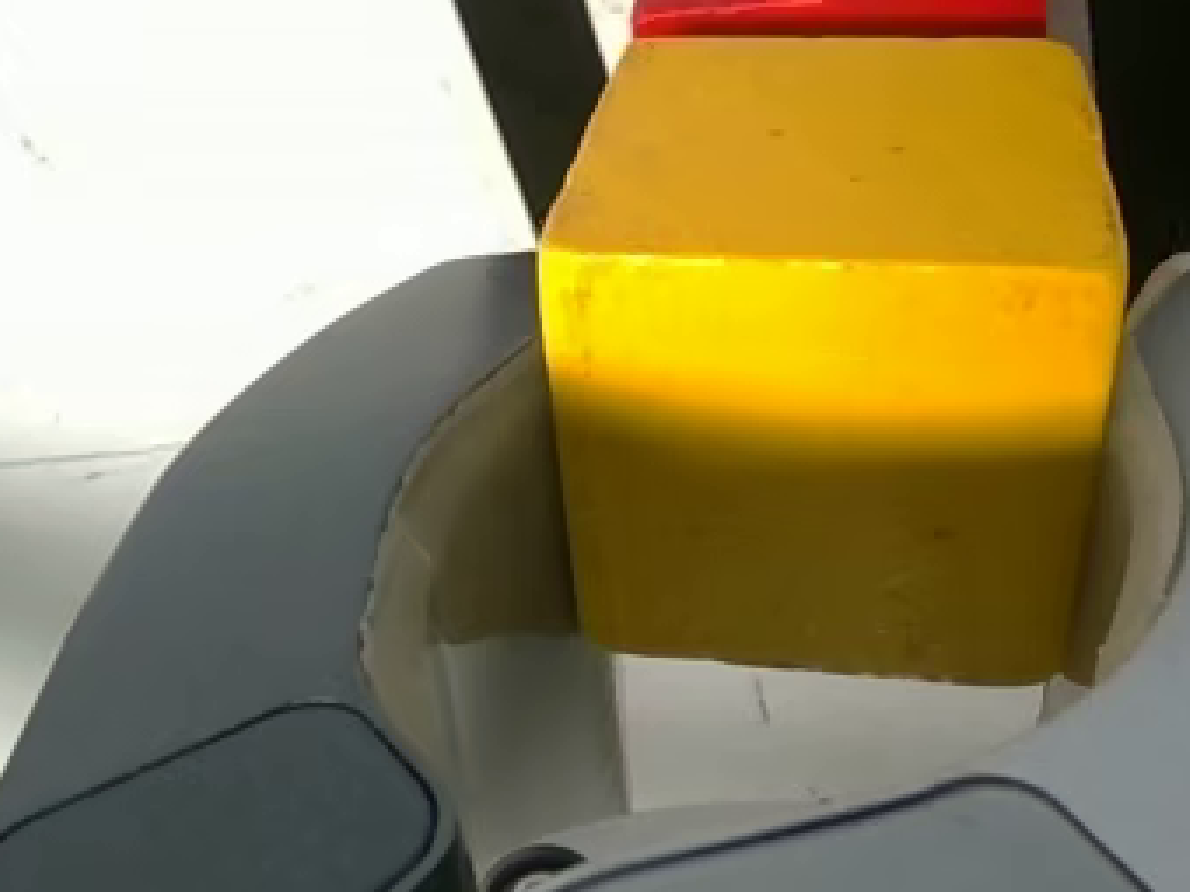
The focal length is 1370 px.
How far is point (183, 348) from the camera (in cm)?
23.4
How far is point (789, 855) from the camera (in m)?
0.061
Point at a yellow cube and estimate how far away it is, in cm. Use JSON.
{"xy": [834, 260], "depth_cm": 9.1}
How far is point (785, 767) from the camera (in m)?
0.268
